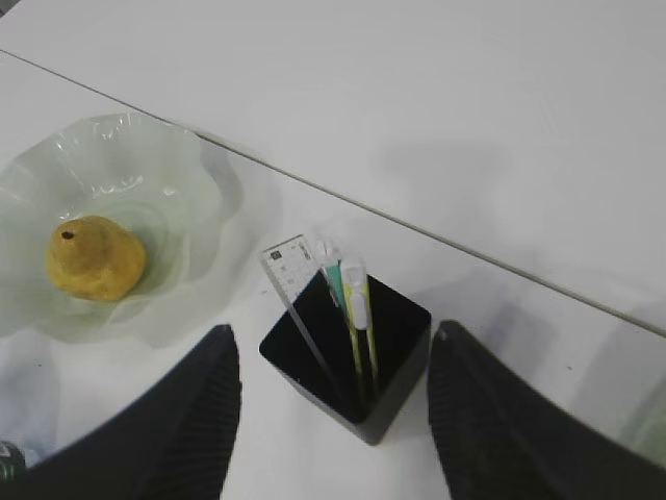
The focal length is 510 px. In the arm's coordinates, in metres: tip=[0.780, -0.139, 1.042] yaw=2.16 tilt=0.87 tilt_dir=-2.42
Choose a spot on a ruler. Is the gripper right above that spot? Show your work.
Ruler: pixel (297, 286)
Where the gripper would land: (375, 409)
Error right in the image ≈ -0.042 m
Error up in the image ≈ 0.068 m
Image right, in the arm's axes = (cos(yaw), sin(yaw)) = (cos(2.16), sin(2.16)) = (-0.556, 0.831)
Image up, in the arm's axes = (-sin(yaw), cos(yaw)) = (-0.831, -0.556)
Move = error right · image right + error up · image up = -0.042 · (-0.556, 0.831) + 0.068 · (-0.831, -0.556) = (-0.033, -0.073) m
Target = tip + move = (0.780, -0.139) + (-0.033, -0.073) = (0.747, -0.212) m
Length of the move = √((-0.033)² + (-0.073)²) = 0.080 m
Lined up (within 0.02 m)? 0.080 ≥ 0.02, so no
